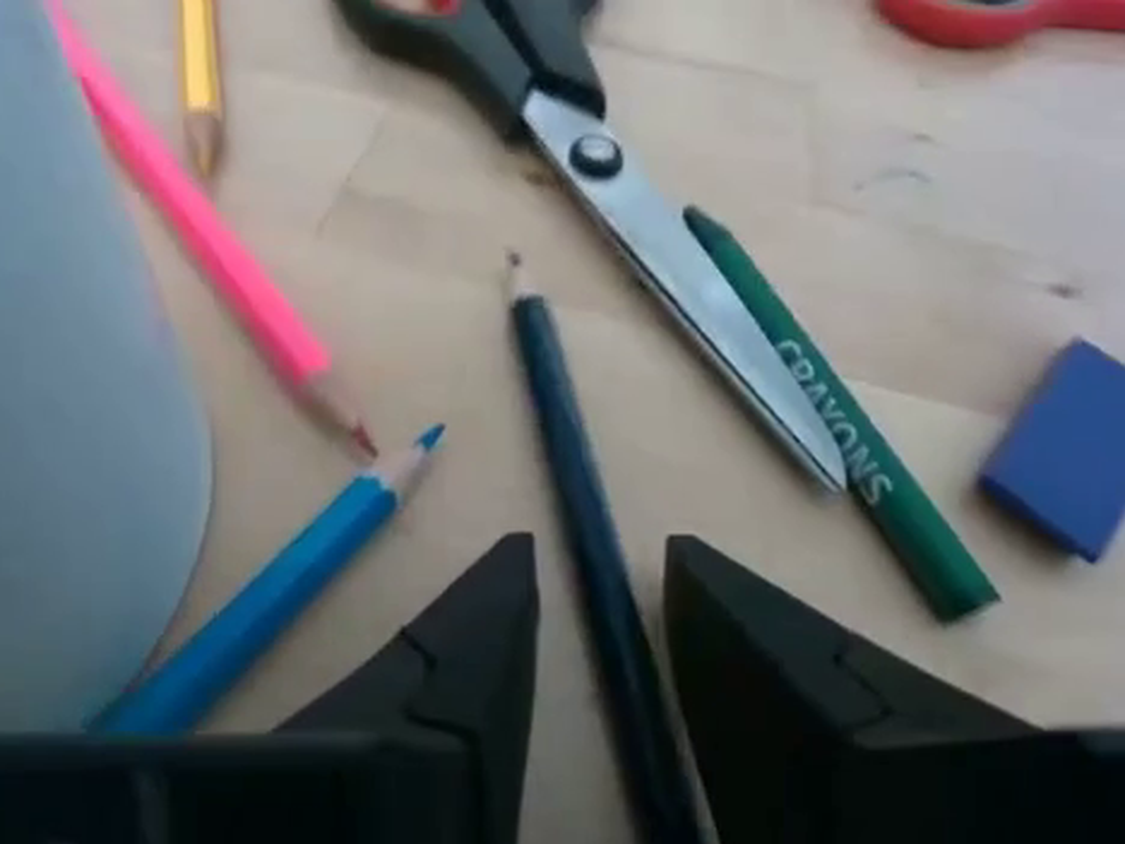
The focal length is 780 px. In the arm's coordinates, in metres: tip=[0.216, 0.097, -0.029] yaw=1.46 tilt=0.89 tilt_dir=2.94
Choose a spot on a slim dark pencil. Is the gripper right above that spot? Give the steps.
Slim dark pencil: at (573, 470)
Where the gripper would land: (601, 579)
Error right in the picture ≈ -0.004 m
Error up in the picture ≈ 0.017 m
Picture right, in the arm's axes = (cos(yaw), sin(yaw)) = (cos(1.46), sin(1.46)) = (0.111, 0.994)
Picture up, in the arm's axes = (-sin(yaw), cos(yaw)) = (-0.994, 0.111)
Move = error right × picture right + error up × picture up = -0.004 × (0.111, 0.994) + 0.017 × (-0.994, 0.111) = (-0.017, -0.002) m
Goal = tip + move = (0.216, 0.097) + (-0.017, -0.002) = (0.199, 0.095) m
Length of the move = √((-0.017)² + (-0.002)²) = 0.017 m
Lined up (within 0.02 m)? 0.017 < 0.02, so yes
